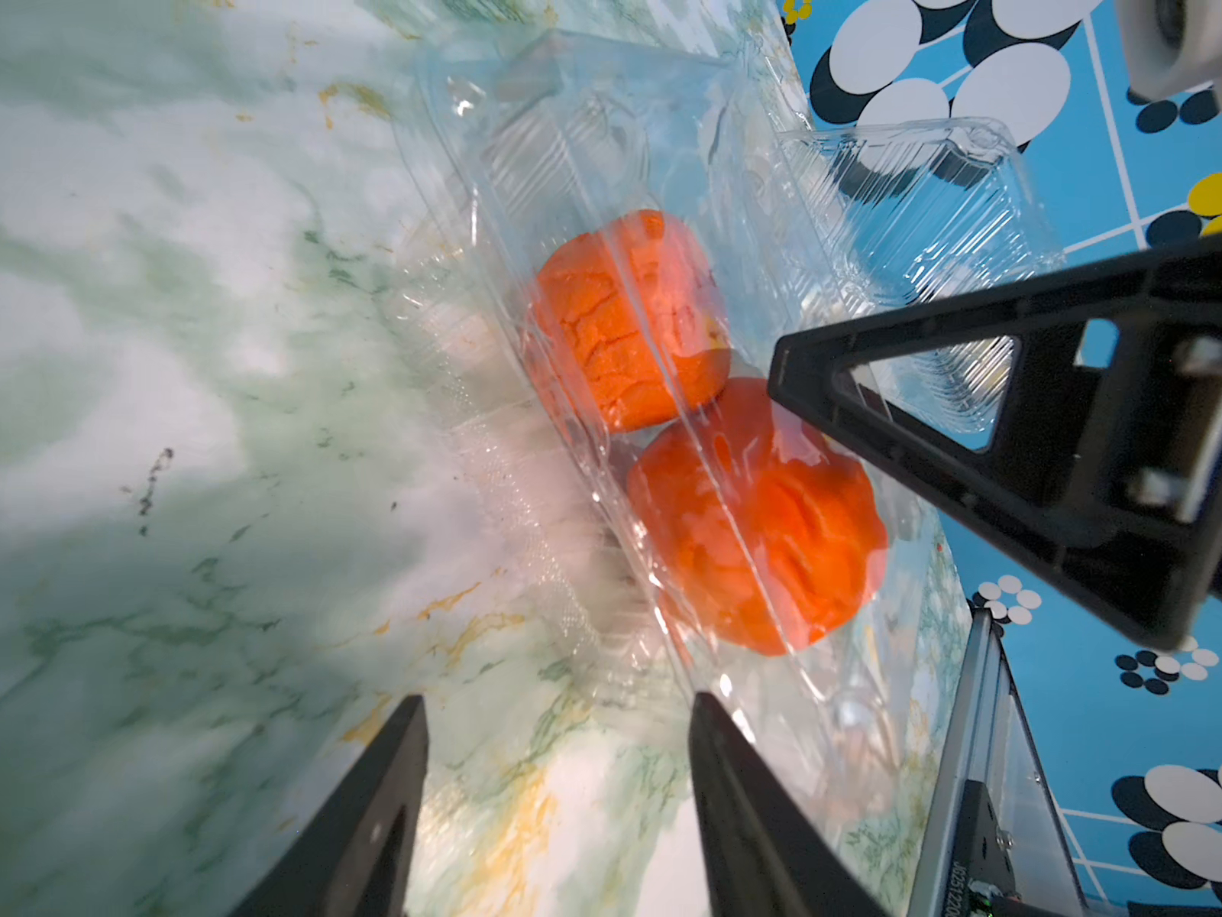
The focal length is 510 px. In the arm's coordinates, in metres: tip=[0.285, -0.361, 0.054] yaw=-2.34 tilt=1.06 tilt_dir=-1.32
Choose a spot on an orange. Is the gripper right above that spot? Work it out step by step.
Orange: pixel (583, 307)
Spot straight below the gripper: (435, 704)
Offset right in the image ≈ 0.016 m
Offset up in the image ≈ 0.094 m
Image right, in the arm's axes = (cos(yaw), sin(yaw)) = (cos(-2.34), sin(-2.34)) = (-0.696, -0.718)
Image up, in the arm's axes = (-sin(yaw), cos(yaw)) = (0.718, -0.696)
Move = offset right × image right + offset up × image up = 0.016 × (-0.696, -0.718) + 0.094 × (0.718, -0.696) = (0.056, -0.077) m
New position = tip + move = (0.285, -0.361) + (0.056, -0.077) = (0.341, -0.438) m
Distance to move = √(0.056² + (-0.077)²) = 0.095 m
Lined up (within 0.02 m)? 0.095 ≥ 0.02, so no
